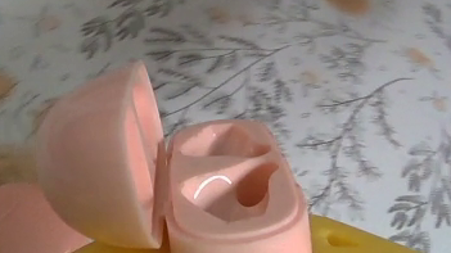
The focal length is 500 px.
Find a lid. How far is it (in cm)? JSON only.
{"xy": [103, 157], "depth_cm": 6.6}
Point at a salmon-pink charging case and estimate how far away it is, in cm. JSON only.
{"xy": [222, 189], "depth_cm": 7.9}
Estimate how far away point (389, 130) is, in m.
0.287
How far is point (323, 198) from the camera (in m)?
0.243
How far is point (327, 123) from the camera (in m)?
0.276
